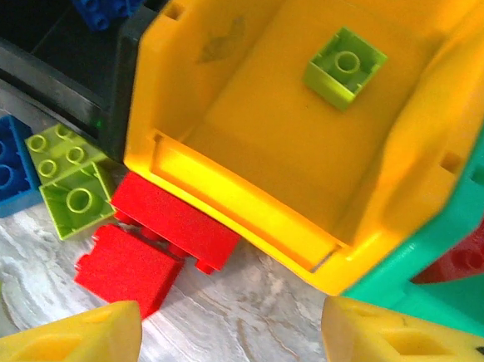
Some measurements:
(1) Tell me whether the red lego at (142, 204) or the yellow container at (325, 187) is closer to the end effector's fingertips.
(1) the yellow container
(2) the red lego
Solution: (2) the red lego
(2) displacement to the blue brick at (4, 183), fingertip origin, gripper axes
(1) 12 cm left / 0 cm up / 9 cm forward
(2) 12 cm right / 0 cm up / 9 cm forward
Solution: (1) 12 cm left / 0 cm up / 9 cm forward
